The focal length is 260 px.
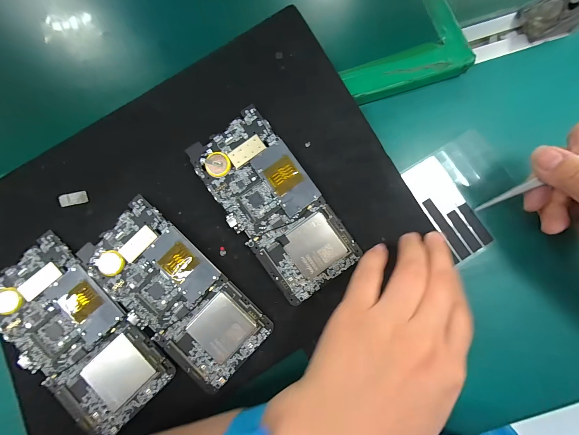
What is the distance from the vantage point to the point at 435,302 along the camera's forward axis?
0.152 m

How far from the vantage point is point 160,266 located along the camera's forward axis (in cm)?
20.6

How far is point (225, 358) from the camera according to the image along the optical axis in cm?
20.2

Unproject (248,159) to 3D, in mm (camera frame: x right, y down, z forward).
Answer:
(-34, -47, 210)

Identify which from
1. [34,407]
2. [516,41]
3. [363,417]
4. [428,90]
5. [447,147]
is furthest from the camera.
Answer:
[447,147]

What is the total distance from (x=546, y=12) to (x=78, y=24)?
5.797 ft

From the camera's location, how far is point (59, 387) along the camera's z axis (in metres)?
0.189

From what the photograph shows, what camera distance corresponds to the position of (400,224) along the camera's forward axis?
21.9cm

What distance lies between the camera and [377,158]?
22.0 centimetres

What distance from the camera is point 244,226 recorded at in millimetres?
211

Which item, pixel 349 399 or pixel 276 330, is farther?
pixel 276 330

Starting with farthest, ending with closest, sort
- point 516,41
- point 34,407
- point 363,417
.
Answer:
point 516,41, point 34,407, point 363,417

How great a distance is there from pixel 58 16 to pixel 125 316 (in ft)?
5.339

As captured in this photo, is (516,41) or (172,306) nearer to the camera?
(172,306)

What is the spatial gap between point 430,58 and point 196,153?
0.227 meters

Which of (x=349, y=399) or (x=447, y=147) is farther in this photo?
(x=447, y=147)

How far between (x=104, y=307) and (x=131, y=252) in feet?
0.151

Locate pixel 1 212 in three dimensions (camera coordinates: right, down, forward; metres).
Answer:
(-0.212, -0.003, 0.189)

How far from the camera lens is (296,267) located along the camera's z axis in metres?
0.211

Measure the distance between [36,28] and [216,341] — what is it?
5.024 feet

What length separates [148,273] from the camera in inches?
8.13

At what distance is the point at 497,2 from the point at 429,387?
1.011m

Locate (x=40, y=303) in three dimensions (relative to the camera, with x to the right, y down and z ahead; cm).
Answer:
(-19.1, 6.6, 19.6)
